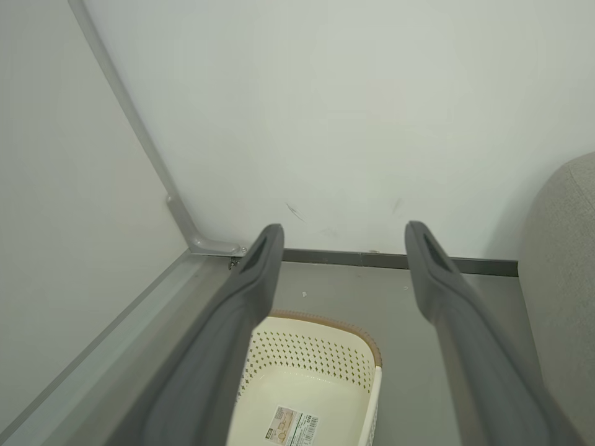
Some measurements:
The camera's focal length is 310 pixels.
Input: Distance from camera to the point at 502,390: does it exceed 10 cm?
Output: Nope
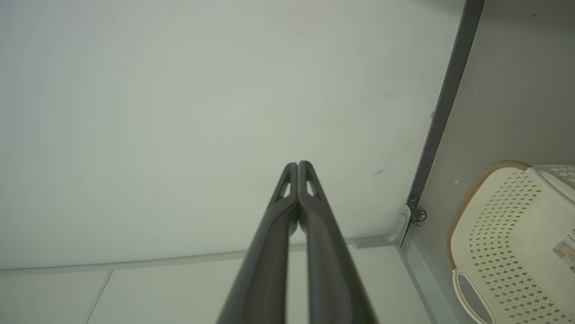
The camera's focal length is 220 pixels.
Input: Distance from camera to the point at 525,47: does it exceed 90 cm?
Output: Nope
